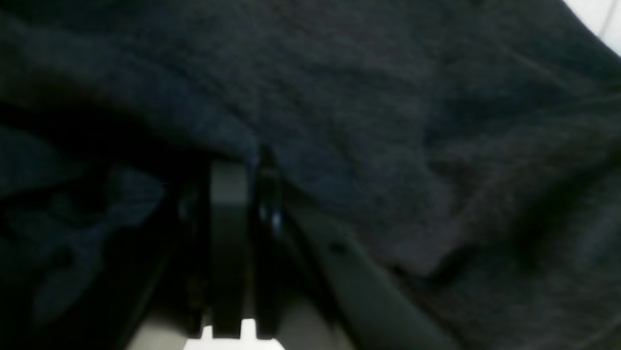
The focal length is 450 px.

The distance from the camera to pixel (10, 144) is 11.6 centimeters.
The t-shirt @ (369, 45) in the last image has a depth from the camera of 13.2 centimeters.
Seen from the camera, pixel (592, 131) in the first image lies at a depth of 12.4 centimeters.
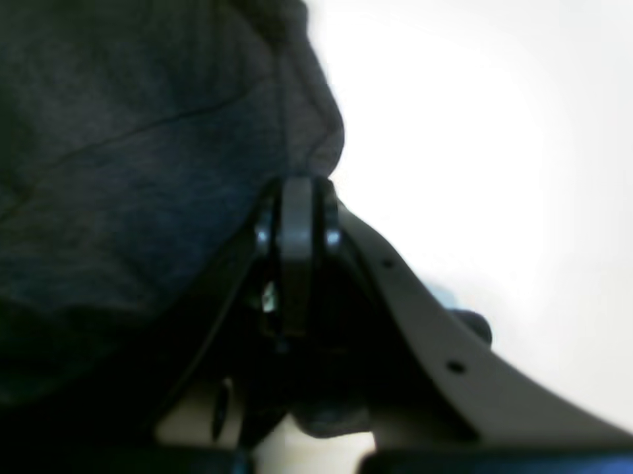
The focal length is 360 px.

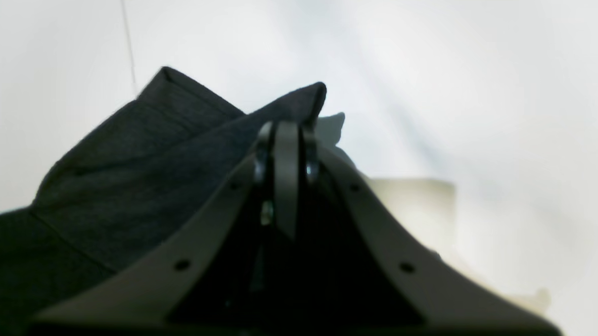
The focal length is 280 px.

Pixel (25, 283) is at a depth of 17.6 centimeters.
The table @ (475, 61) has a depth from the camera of 13.7 centimeters.
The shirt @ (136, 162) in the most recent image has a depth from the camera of 16.4 centimeters.
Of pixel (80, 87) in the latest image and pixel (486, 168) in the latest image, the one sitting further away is pixel (80, 87) in the latest image.
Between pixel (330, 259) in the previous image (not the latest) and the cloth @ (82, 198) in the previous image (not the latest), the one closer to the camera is pixel (330, 259) in the previous image (not the latest).
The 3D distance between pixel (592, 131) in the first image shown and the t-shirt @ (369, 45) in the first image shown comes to 6.0 centimeters.
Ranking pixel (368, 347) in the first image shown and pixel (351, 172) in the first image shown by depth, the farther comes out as pixel (351, 172) in the first image shown.
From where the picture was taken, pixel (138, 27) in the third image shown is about 17.7 centimeters away.
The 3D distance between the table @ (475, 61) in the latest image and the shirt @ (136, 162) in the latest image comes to 19.3 centimeters.
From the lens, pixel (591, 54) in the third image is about 12.7 centimeters away.
